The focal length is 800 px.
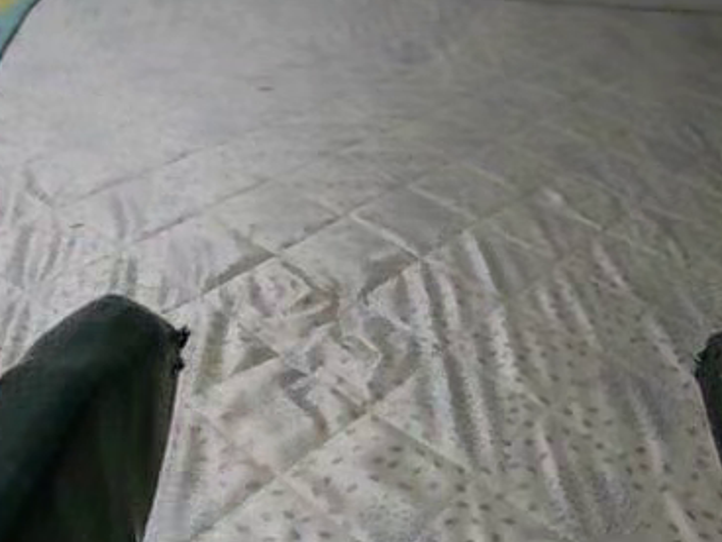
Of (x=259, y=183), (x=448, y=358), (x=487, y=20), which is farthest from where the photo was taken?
(x=487, y=20)

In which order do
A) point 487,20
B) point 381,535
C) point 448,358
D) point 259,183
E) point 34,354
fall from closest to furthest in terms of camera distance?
point 34,354
point 381,535
point 448,358
point 259,183
point 487,20

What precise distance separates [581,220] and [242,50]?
52.2 centimetres

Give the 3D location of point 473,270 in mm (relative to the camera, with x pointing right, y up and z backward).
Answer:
(105, 0, -741)

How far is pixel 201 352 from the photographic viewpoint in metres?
0.617

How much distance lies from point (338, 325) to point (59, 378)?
0.587 meters

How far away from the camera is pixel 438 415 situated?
0.589 m

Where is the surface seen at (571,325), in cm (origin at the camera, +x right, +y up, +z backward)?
(18.4, -4.8, -69.2)

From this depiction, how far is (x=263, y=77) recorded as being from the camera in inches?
40.38

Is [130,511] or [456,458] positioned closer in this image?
[130,511]

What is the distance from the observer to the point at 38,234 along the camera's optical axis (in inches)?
28.31

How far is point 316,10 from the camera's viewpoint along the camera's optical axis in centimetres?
123.0

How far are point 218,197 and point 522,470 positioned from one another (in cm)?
40.8

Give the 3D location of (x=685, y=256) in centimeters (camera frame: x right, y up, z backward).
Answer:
(32.8, 1.4, -80.2)

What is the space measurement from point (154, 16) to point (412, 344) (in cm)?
72.4

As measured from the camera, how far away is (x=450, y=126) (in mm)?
972

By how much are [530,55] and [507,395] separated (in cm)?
71.5

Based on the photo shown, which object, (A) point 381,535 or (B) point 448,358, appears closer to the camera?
(A) point 381,535

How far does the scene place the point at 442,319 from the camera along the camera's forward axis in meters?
0.679

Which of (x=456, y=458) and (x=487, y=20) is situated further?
(x=487, y=20)

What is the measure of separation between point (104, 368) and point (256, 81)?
970 mm

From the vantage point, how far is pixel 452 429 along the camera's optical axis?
0.580 metres

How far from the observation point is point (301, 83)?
102.1 cm
